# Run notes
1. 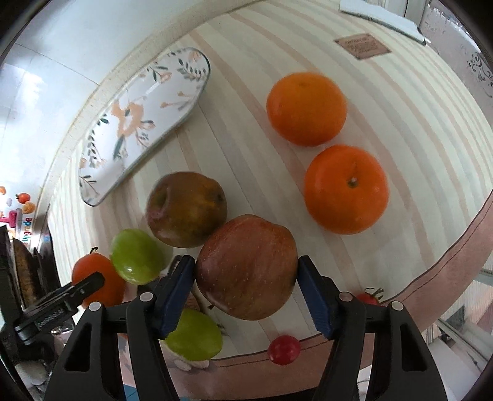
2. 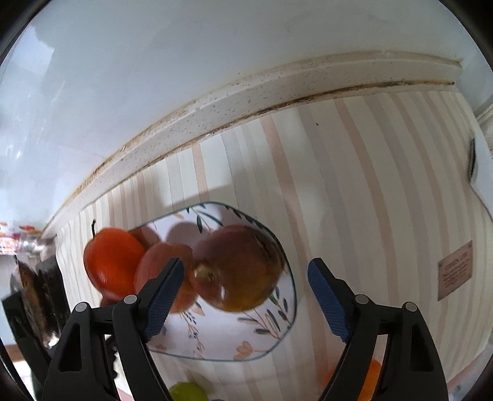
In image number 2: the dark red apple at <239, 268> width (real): 60 mm
